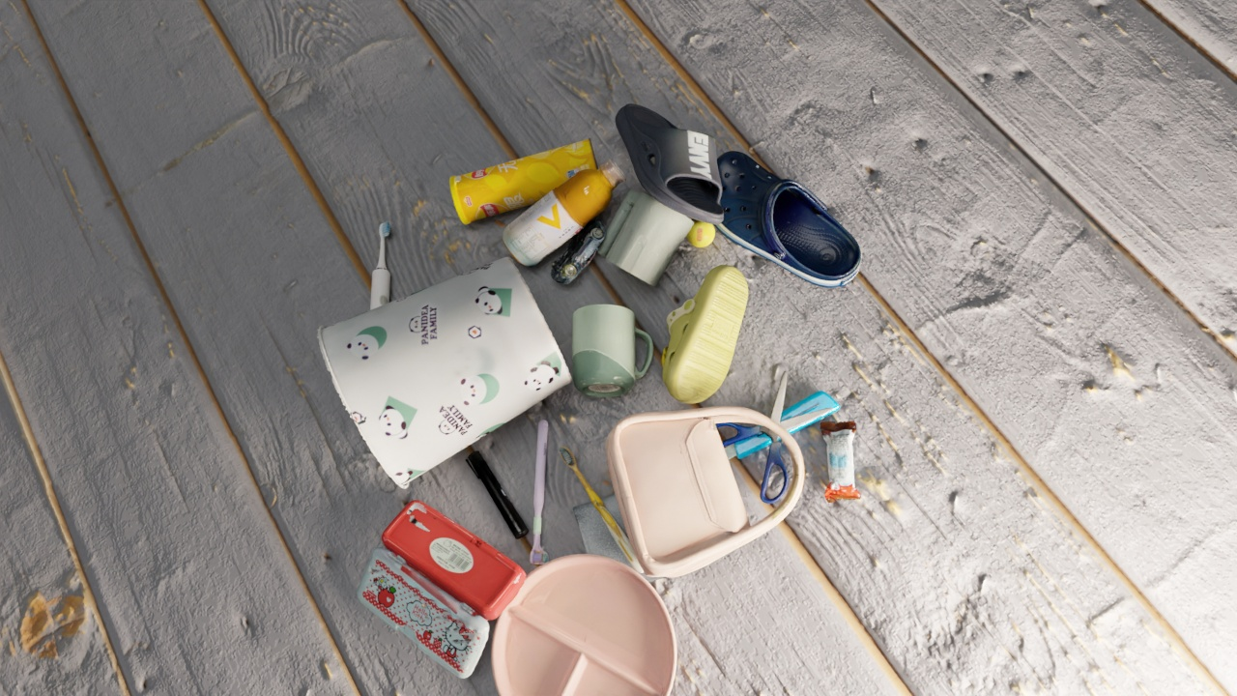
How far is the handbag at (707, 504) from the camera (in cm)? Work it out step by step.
Opposite edges: (609, 476), (805, 476)
Actual size across the view ≈ 23.7 cm
Size in the image = 805 - 609 = 196 px
Focal length ≈ 890 px
Distance = focal length * actual size / size in the image = 890 * 23.7 / 196 = 107.6 cm
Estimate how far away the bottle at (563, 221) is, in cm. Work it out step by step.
Opposite edges: (511, 254), (619, 168)
Actual size across the view ≈ 19.2 cm
Size in the image = sqrt((619 - 511)^2 + (254 - 168)^2) = 138 px
Distance = focal length * actual size / size in the image = 890 * 19.2 / 138 = 123.8 cm
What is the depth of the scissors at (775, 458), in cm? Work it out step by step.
Opposite edges: (828, 394), (761, 500)
Actual size across the view ≈ 15.9 cm
Size in the image = sqrt((828 - 761)^2 + (500 - 394)^2) = 125 px
Distance = focal length * actual size / size in the image = 890 * 15.9 / 125 = 113.2 cm
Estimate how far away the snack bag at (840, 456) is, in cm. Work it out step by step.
Opposite edges: (837, 421), (841, 499)
Actual size across the view ≈ 9.7 cm
Size in the image = sqrt((841 - 837)^2 + (499 - 421)^2) = 78 px
Distance = focal length * actual size / size in the image = 890 * 9.7 / 78 = 110.7 cm
